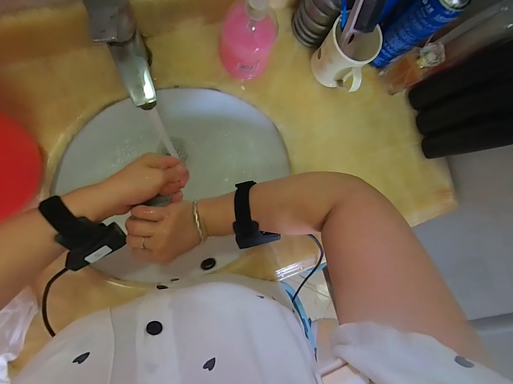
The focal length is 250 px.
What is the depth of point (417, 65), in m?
0.42
